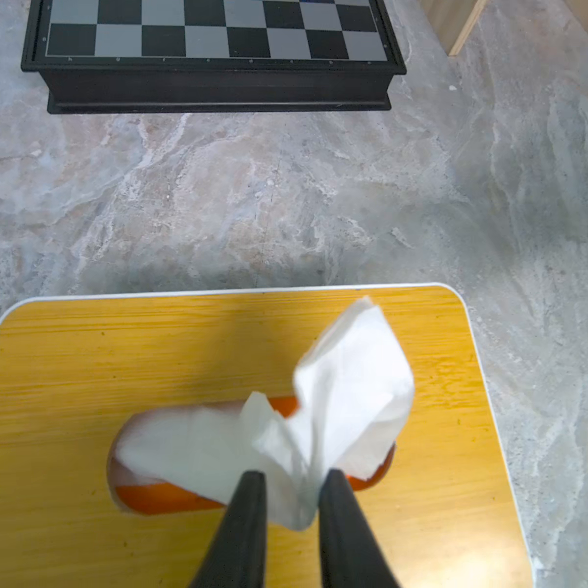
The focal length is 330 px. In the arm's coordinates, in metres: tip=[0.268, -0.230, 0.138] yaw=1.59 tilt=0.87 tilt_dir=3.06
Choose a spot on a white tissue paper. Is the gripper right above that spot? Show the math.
White tissue paper: pixel (345, 409)
Where the gripper would land: (292, 486)
Gap right in the image ≈ 0.014 m
Gap up in the image ≈ 0.019 m
Image right, in the arm's axes = (cos(yaw), sin(yaw)) = (cos(1.59), sin(1.59)) = (-0.019, 1.000)
Image up, in the arm's axes = (-sin(yaw), cos(yaw)) = (-1.000, -0.019)
Move = gap right · image right + gap up · image up = 0.014 · (-0.019, 1.000) + 0.019 · (-1.000, -0.019) = (-0.019, 0.014) m
New position = tip + move = (0.268, -0.230) + (-0.019, 0.014) = (0.249, -0.216) m
Length of the move = √((-0.019)² + 0.014²) = 0.024 m
Lined up (within 0.02 m)? 0.024 ≥ 0.02, so no
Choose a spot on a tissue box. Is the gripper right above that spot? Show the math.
Tissue box: pixel (90, 360)
Where the gripper would land: (292, 486)
Gap right in the image ≈ -0.078 m
Gap up in the image ≈ 0.042 m
Image right, in the arm's axes = (cos(yaw), sin(yaw)) = (cos(1.59), sin(1.59)) = (-0.019, 1.000)
Image up, in the arm's axes = (-sin(yaw), cos(yaw)) = (-1.000, -0.019)
Move = gap right · image right + gap up · image up = -0.078 · (-0.019, 1.000) + 0.042 · (-1.000, -0.019) = (-0.041, -0.079) m
New position = tip + move = (0.268, -0.230) + (-0.041, -0.079) = (0.227, -0.309) m
Length of the move = √((-0.041)² + (-0.079)²) = 0.089 m
Lined up (within 0.02 m)? 0.089 ≥ 0.02, so no
